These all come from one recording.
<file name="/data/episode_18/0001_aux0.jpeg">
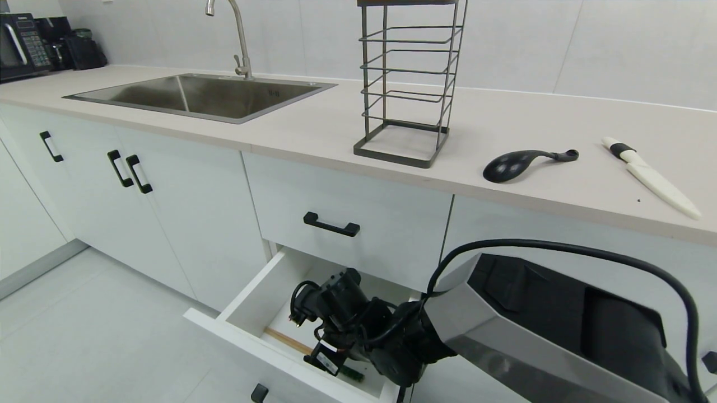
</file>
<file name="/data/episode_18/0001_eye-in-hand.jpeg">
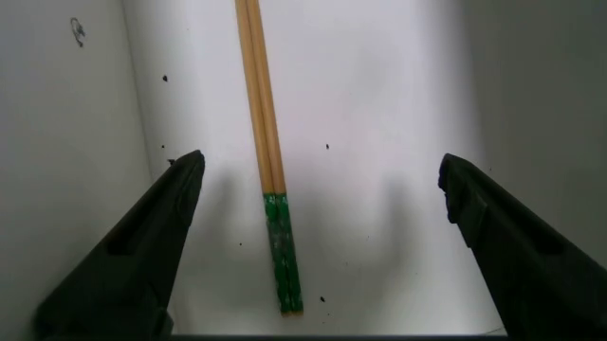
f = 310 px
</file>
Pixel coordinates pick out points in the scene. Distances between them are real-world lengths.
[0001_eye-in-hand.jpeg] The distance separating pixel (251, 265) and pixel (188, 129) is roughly 8.3 centimeters.
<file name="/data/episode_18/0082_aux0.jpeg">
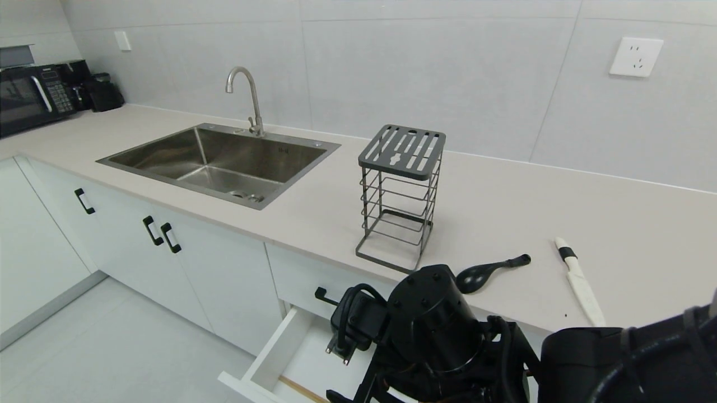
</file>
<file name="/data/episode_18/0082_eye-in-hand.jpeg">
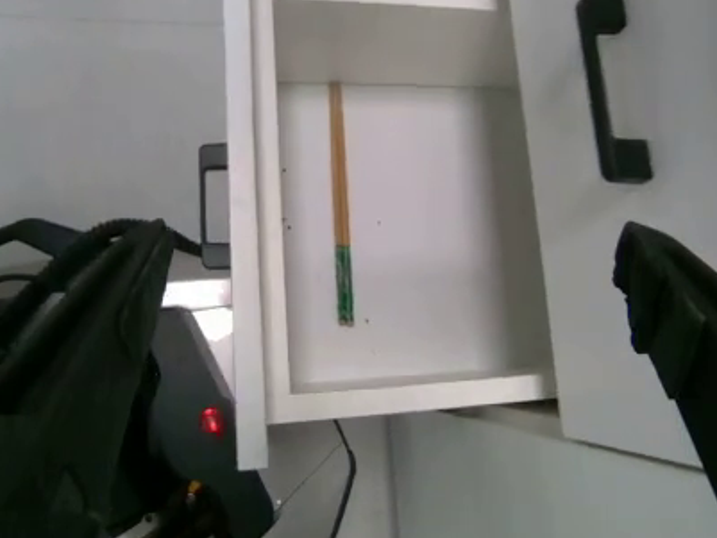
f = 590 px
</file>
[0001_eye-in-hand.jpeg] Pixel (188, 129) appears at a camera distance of 16.6 centimeters.
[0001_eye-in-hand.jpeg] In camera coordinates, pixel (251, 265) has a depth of 17.5 centimeters.
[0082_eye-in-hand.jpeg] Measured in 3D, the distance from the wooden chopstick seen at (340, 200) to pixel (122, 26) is 60.0 centimeters.
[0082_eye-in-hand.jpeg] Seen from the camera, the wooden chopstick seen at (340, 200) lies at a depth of 51.5 centimeters.
